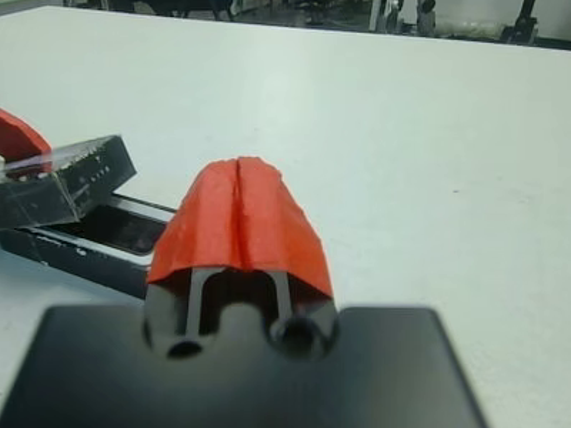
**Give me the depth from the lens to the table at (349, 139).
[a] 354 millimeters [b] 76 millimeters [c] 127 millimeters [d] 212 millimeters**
a

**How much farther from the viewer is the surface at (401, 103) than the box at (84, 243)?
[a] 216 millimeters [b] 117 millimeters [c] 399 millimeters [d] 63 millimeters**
a

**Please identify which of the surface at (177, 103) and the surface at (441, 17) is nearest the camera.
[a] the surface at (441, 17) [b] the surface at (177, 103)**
b

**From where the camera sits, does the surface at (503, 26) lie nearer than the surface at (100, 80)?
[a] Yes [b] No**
b

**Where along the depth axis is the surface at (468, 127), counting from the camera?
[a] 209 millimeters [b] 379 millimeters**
b

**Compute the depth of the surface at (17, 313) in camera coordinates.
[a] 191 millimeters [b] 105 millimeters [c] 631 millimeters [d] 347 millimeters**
a

